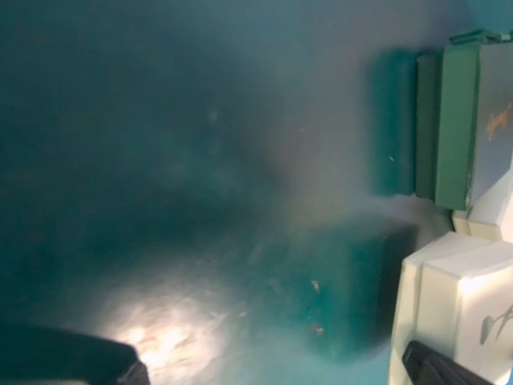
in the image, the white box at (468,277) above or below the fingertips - Above.
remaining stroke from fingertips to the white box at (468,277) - 4.6cm.
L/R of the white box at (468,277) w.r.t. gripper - Right.
